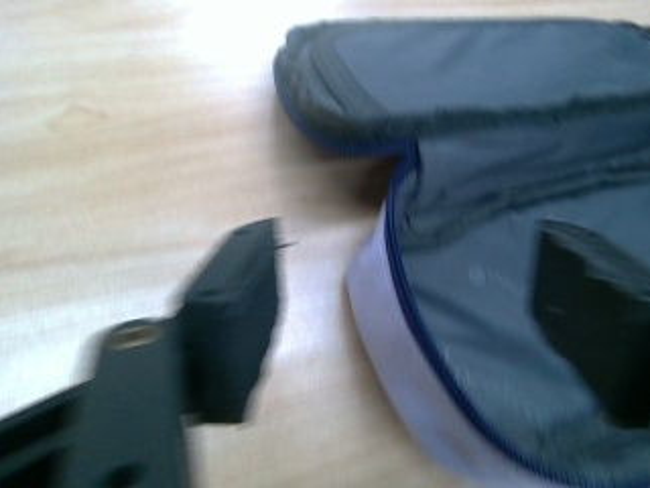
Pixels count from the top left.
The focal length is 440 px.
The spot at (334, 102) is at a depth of 15.8 cm.
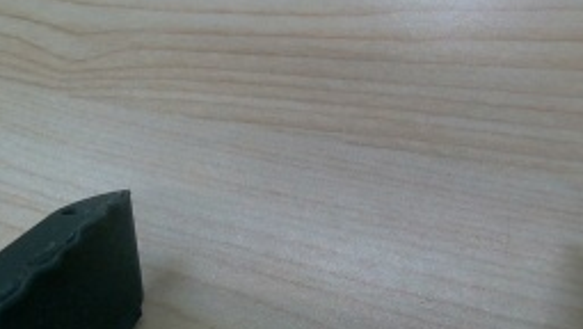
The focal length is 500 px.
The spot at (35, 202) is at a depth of 11.2 cm.
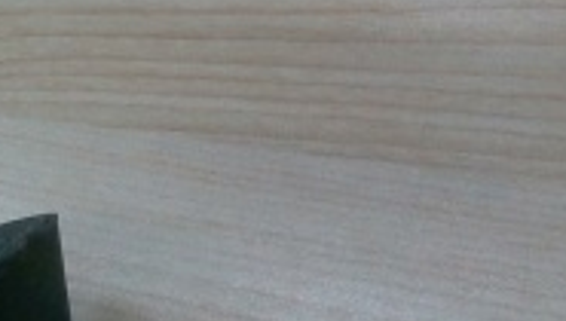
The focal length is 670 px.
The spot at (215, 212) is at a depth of 10.9 cm.
